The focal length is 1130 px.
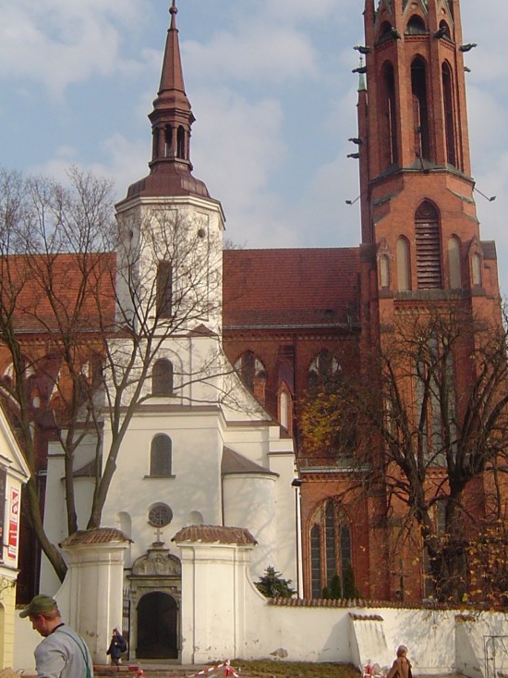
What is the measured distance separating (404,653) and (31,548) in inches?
1084

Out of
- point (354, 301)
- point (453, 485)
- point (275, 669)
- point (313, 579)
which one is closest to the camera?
point (275, 669)

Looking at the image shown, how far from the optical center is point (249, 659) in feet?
105

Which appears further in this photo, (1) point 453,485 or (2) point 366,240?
(2) point 366,240

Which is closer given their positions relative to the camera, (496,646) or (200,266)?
(496,646)

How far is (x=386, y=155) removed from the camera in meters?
52.6

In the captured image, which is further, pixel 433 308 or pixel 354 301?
pixel 354 301

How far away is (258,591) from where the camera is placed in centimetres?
3328

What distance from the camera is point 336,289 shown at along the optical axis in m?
55.3

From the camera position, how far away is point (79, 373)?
36.9 metres

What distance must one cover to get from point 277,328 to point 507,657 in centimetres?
2281

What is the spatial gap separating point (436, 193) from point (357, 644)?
24681 millimetres

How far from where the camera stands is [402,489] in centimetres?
3877

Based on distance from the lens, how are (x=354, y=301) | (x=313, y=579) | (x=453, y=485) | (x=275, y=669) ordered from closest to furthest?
(x=275, y=669)
(x=453, y=485)
(x=313, y=579)
(x=354, y=301)

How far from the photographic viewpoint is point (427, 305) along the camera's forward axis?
46946mm

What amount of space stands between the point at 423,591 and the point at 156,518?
10.8 m

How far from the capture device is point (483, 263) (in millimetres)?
48220

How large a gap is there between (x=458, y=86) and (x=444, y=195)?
654 cm

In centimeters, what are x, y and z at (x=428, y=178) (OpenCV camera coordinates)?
(782, -717, 5073)

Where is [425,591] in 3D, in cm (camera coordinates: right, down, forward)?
(652, 959, 4272)

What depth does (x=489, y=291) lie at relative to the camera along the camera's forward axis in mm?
47666

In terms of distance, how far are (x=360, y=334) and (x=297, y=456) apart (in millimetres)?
6610

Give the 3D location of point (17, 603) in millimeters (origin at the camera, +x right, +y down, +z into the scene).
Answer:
(-8252, 9201, 39152)
